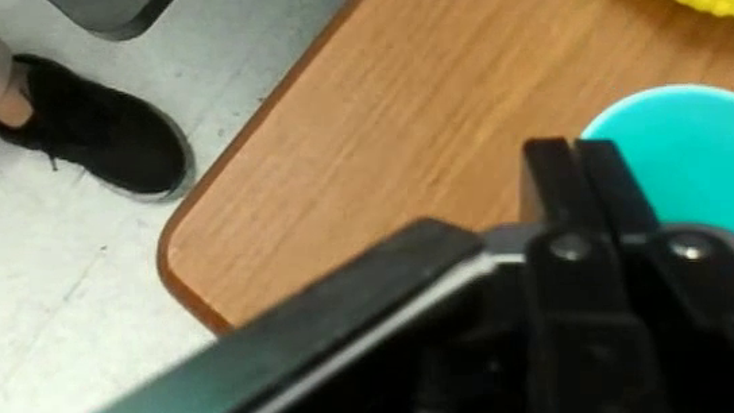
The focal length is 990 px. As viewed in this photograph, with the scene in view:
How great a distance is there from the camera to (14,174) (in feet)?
3.64

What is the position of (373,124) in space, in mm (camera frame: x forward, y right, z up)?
(303, 2, 25)

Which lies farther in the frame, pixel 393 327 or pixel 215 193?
pixel 215 193

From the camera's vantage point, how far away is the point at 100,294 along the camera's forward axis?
1.07 metres

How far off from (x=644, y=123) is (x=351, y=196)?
0.13 metres

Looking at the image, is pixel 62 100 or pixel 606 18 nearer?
pixel 606 18

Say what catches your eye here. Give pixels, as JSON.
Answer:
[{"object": "blue cup", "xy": [731, 165]}]

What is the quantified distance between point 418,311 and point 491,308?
0.046ft

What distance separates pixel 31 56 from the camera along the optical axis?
3.434 ft

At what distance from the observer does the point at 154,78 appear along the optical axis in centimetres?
110.3

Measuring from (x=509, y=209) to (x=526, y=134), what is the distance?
0.02m

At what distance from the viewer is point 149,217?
1078 mm

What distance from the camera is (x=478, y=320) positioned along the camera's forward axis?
0.403ft

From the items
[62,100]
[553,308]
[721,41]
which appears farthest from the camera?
[62,100]

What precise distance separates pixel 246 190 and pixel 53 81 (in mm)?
777

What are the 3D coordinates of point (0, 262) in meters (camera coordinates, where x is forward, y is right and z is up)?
(1.097, -0.393, -0.058)

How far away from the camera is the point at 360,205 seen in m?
0.30

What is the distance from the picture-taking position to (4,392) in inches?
42.42
